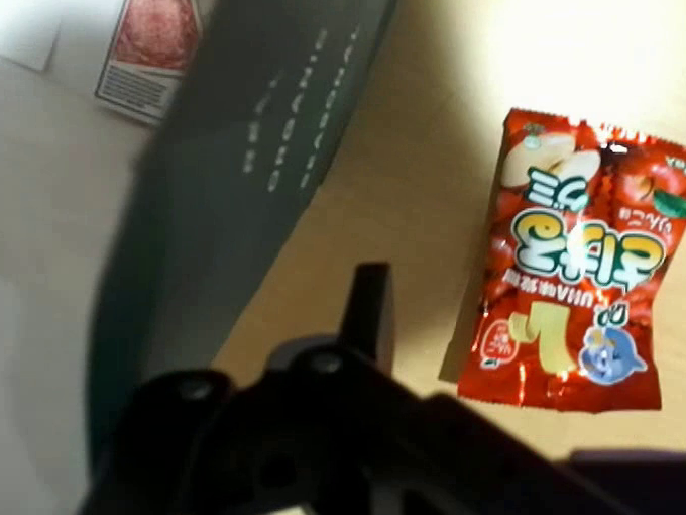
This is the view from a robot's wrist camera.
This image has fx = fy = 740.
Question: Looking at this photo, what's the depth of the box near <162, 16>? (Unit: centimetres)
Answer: 34.9 cm

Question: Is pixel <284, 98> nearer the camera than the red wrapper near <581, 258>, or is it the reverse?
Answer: pixel <284, 98>

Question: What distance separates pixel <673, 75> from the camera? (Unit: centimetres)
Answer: 34.3 cm

